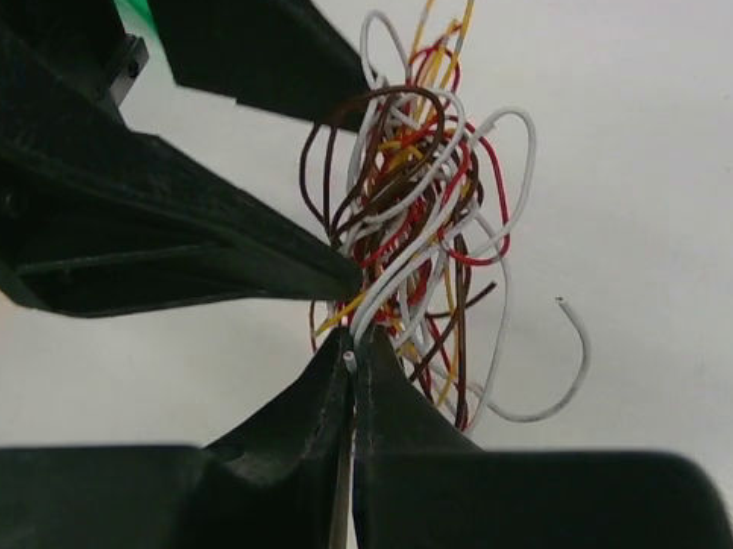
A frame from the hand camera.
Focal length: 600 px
How far off is the surface at x=196, y=170 from the surface at x=254, y=331? In metres, please. Answer in JSON. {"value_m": 0.246}
The surface at x=704, y=420 further away than the surface at x=560, y=21? Answer in JSON. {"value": false}
Farther one, the surface at x=196, y=170 or the surface at x=254, y=331? Answer in JSON. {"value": "surface at x=254, y=331"}
Find which of the surface at x=592, y=140 and the surface at x=345, y=399 lies farther from the camera. Answer in JSON. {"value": "surface at x=592, y=140"}
How far from the camera would you say the surface at x=301, y=26 is? In metres, please. Answer in JSON. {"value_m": 0.169}
